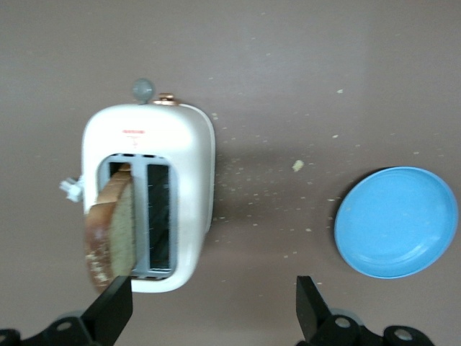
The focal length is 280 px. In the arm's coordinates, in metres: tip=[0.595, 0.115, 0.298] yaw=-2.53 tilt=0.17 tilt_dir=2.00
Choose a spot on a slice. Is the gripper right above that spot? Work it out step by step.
Slice: pixel (109, 223)
Where the gripper would land: (232, 166)
Offset right in the picture: about -0.101 m
Offset up in the picture: about 0.002 m
Picture right, in the arm's axes = (cos(yaw), sin(yaw)) = (cos(-2.53), sin(-2.53)) = (-0.819, -0.574)
Picture up, in the arm's axes = (-sin(yaw), cos(yaw)) = (0.574, -0.819)
Move = offset right * picture right + offset up * picture up = -0.101 * (-0.819, -0.574) + 0.002 * (0.574, -0.819) = (0.084, 0.056) m
Target = tip + move = (0.595, 0.115) + (0.084, 0.056) = (0.679, 0.171) m
Distance to move = sqrt(0.084^2 + 0.056^2) = 0.101 m
Lined up (within 0.02 m)? 0.101 >= 0.02, so no
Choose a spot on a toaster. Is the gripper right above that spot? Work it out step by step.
Toaster: pixel (163, 136)
Where the gripper would land: (232, 166)
Offset right in the picture: about -0.065 m
Offset up in the picture: about 0.070 m
Picture right, in the arm's axes = (cos(yaw), sin(yaw)) = (cos(-2.53), sin(-2.53)) = (-0.819, -0.574)
Picture up, in the arm's axes = (-sin(yaw), cos(yaw)) = (0.574, -0.819)
Move = offset right * picture right + offset up * picture up = -0.065 * (-0.819, -0.574) + 0.070 * (0.574, -0.819) = (0.093, -0.020) m
Target = tip + move = (0.595, 0.115) + (0.093, -0.020) = (0.688, 0.095) m
Distance to move = sqrt(0.093^2 + (-0.020)^2) = 0.095 m
Lined up (within 0.02 m)? 0.095 >= 0.02, so no
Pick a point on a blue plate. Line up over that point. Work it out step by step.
Blue plate: pixel (396, 223)
Where the gripper would land: (232, 166)
Offset right in the picture: about 0.279 m
Offset up in the picture: about -0.103 m
Picture right, in the arm's axes = (cos(yaw), sin(yaw)) = (cos(-2.53), sin(-2.53)) = (-0.819, -0.574)
Picture up, in the arm's axes = (-sin(yaw), cos(yaw)) = (0.574, -0.819)
Move = offset right * picture right + offset up * picture up = 0.279 * (-0.819, -0.574) + (-0.103) * (0.574, -0.819) = (-0.288, -0.076) m
Target = tip + move = (0.595, 0.115) + (-0.288, -0.076) = (0.307, 0.039) m
Distance to move = sqrt((-0.288)^2 + (-0.076)^2) = 0.298 m
Lined up to begin with (within 0.02 m)? 0.298 >= 0.02, so no
